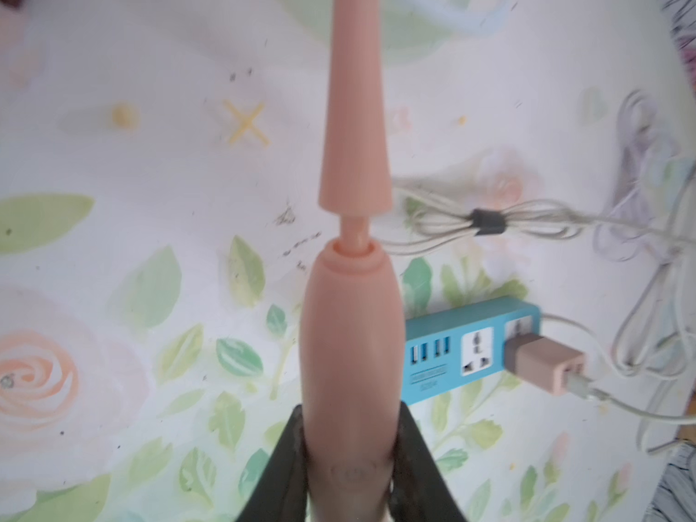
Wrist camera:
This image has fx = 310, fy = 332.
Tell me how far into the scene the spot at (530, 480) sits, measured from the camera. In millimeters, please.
It's roughly 366mm from the lens.
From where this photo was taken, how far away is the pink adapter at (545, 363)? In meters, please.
About 0.241m.
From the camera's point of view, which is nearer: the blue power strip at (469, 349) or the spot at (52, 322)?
It's the spot at (52, 322).
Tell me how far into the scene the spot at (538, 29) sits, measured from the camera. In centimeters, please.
Depth: 28.6cm.
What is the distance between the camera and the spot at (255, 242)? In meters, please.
Maybe 0.204m.
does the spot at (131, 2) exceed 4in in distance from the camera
Yes
